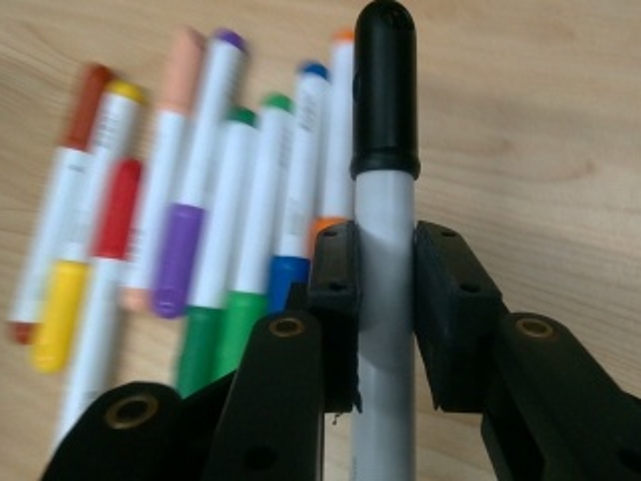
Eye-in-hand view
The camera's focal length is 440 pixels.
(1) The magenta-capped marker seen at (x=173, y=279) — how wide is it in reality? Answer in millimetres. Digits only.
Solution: 14
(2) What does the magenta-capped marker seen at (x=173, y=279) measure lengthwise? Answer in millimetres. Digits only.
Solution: 47
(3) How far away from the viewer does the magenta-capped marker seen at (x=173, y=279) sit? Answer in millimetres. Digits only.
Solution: 178
